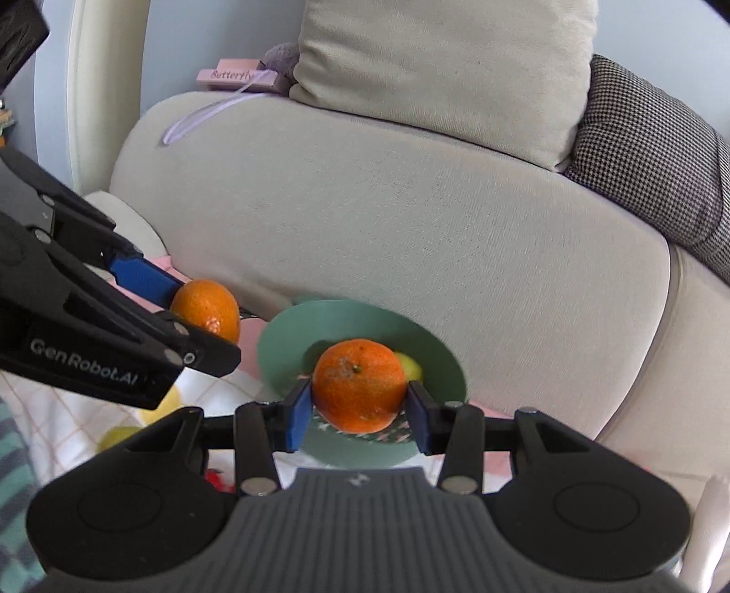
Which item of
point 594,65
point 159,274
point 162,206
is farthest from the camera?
point 162,206

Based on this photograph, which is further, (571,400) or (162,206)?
(162,206)

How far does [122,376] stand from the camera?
76 millimetres

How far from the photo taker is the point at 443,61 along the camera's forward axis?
333 mm

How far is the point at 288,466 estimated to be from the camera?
0.282 metres

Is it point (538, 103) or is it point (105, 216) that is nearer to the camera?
point (105, 216)

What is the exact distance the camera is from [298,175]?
410 millimetres

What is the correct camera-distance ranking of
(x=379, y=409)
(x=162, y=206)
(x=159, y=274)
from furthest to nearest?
1. (x=162, y=206)
2. (x=159, y=274)
3. (x=379, y=409)

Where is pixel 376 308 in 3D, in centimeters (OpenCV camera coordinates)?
(1.5, 0.2, 38.1)

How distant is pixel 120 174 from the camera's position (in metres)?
0.515

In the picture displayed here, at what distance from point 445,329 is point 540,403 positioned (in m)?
0.162

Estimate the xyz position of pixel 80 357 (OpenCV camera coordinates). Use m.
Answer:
(-0.071, 0.013, 0.063)

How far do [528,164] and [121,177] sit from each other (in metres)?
0.707

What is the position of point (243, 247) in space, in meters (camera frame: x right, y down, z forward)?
(-0.166, -0.083, 0.451)

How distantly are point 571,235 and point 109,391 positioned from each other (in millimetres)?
422

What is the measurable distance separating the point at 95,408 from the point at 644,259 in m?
0.659

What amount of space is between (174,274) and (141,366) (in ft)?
1.634

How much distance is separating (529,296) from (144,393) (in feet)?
1.229

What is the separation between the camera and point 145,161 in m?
0.483

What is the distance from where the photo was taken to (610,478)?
48 mm

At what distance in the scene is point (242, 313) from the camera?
0.459 meters

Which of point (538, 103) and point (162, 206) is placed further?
point (162, 206)

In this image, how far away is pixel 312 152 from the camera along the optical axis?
0.404 m
